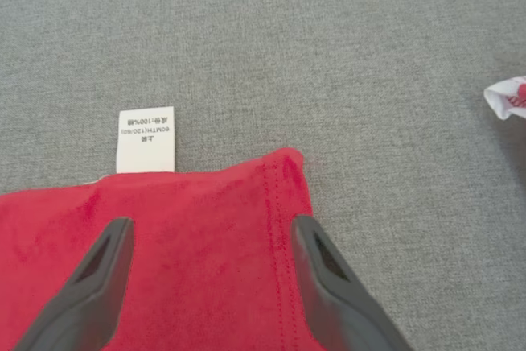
the small white tag located at (144,125) width across (centimeters):
2.6
the small white tag located at (144,125) z distance from camera (centimeters):
18.2
